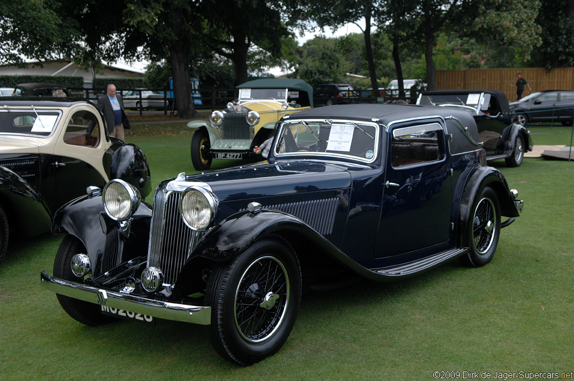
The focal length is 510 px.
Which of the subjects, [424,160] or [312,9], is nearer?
[424,160]

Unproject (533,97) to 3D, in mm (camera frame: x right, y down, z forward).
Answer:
(9433, -3544, 19453)

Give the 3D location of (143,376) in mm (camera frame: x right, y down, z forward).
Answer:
(-851, 1104, 3025)

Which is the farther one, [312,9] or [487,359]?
[312,9]

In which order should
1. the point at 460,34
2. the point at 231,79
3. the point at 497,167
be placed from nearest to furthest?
the point at 497,167 < the point at 460,34 < the point at 231,79

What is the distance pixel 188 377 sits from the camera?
3.01 m

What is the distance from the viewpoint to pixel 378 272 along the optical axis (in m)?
3.83

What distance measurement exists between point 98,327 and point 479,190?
137 inches

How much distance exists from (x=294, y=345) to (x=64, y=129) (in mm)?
4288

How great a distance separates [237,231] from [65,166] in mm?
3867

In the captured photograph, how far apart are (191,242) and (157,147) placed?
11815 millimetres

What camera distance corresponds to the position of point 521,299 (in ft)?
13.3

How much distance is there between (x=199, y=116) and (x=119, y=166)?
58.2 ft

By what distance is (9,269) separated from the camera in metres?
4.96

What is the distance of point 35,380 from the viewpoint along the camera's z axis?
2.99 metres

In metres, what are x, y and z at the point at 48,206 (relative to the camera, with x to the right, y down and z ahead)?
(-2.67, 0.18, 5.71)

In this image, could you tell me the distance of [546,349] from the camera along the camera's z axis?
325 cm

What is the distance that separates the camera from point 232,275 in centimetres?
295

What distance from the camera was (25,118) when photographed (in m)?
6.24

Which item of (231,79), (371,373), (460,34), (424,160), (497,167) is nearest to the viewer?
(371,373)

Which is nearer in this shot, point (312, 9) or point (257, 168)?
point (257, 168)

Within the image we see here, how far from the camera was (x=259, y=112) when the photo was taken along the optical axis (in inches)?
439

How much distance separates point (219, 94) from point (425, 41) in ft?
37.7
